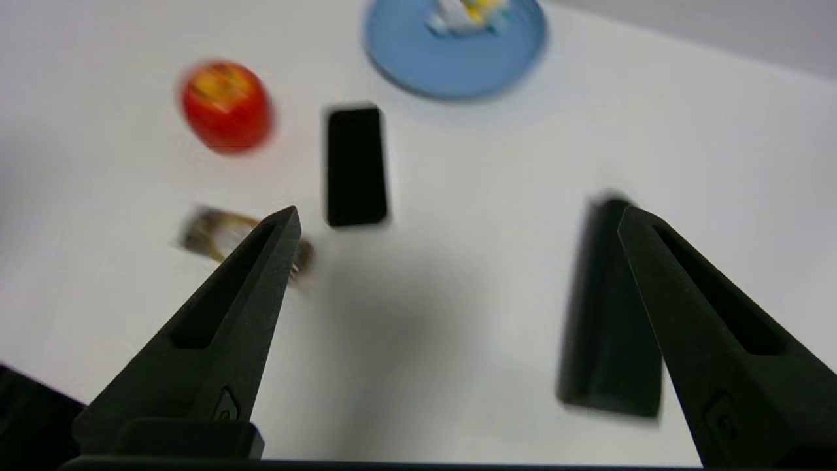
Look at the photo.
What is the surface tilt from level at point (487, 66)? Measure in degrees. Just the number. 6
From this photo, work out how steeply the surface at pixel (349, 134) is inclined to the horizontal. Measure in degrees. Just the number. 2
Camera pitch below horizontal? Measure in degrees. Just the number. 65
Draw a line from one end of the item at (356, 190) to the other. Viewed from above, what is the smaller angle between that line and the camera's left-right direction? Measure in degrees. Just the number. 85
